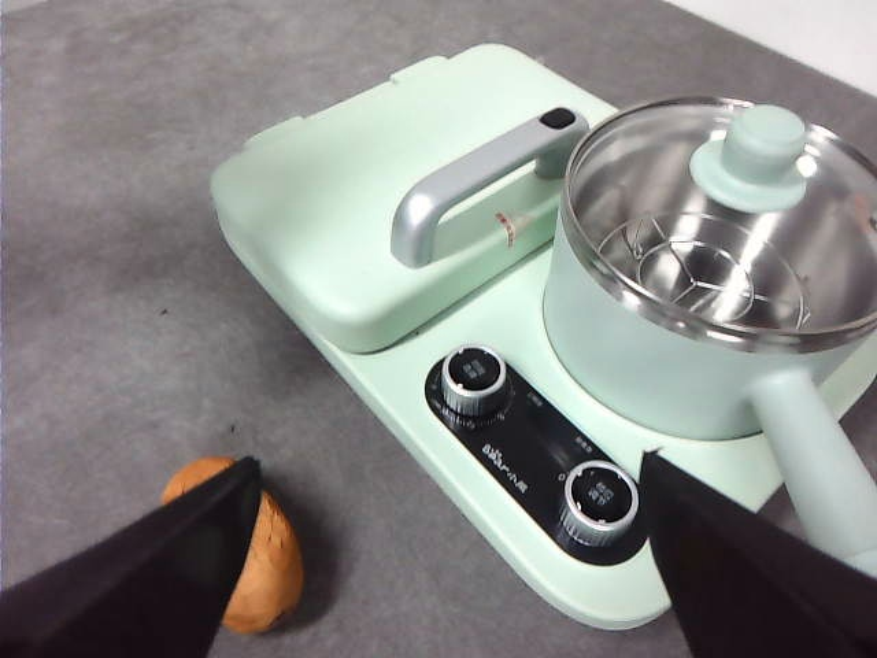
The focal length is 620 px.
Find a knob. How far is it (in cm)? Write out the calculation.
Pixel: (600, 499)
Edge pixels: (596, 546), (604, 463)
Apparent span = √((604 - 596)² + (546 - 463)²) = 83 px
Physical span ≈ 3.7 cm
Depth = focal length × physical span / apparent span = 620 × 3.7 / 83 = 27.6 cm
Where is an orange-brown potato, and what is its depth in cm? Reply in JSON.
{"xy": [266, 592], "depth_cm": 28.8}
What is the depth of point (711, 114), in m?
0.33
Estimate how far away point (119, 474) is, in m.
0.36
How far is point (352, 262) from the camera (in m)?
0.34
